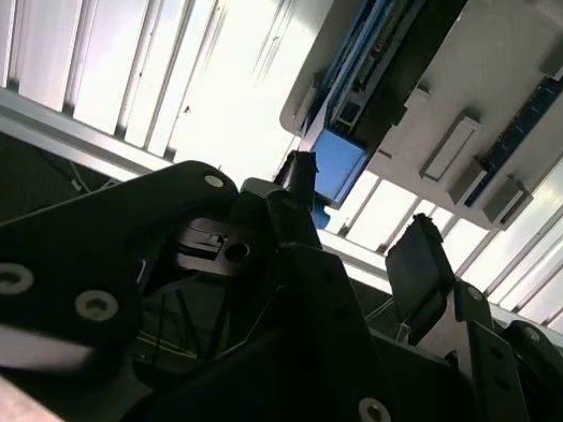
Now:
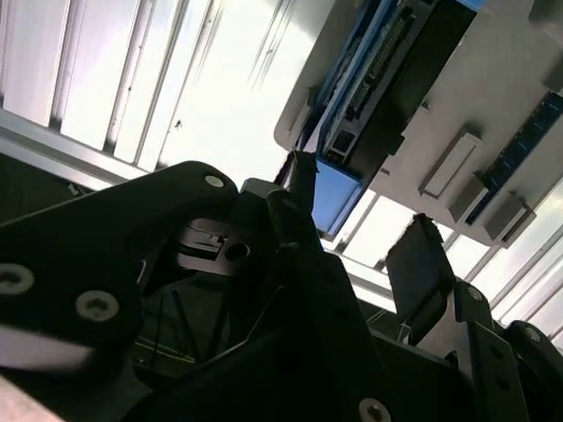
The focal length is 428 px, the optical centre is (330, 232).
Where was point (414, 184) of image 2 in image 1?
[415, 168]
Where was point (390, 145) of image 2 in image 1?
[393, 116]
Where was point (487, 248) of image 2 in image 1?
[486, 231]
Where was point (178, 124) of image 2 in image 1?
[187, 109]
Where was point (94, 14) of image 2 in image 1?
[107, 1]
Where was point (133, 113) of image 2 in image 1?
[144, 98]
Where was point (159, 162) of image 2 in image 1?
[168, 147]
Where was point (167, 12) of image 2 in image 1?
[176, 2]
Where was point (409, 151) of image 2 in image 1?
[410, 136]
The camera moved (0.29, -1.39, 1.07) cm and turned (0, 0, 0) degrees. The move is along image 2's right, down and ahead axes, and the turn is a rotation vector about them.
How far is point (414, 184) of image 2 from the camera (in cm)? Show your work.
Same point in image 1: (415, 168)
Lens distortion: small
With the camera's turn undone = (415, 168) rotated by (0, 0, 0) degrees = (415, 168)
Shift in y = 168 - 184 = -16 px
Pixels from centre = 168 - 232 = -64 px
Depth = (focal length · move down - pixels from centre · move ahead) / shift = (428 · (-1.39) - (-64) · 1.07) / (-16) = (-594.92 - (-68.48)) / (-16) = -526.44 / (-16) = 32.9 cm
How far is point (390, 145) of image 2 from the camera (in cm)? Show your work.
Same point in image 1: (393, 116)
Lens distortion: small
With the camera's turn undone = (393, 116) rotated by (0, 0, 0) degrees = (393, 116)
Shift in y = 116 - 145 = -29 px
Pixels from centre = 116 - 232 = -116 px
Depth = (focal length · move down - pixels from centre · move ahead) / shift = (428 · (-1.39) - (-116) · 1.07) / (-29) = (-594.92 - (-124.12)) / (-29) = -470.8 / (-29) = 16.2 cm
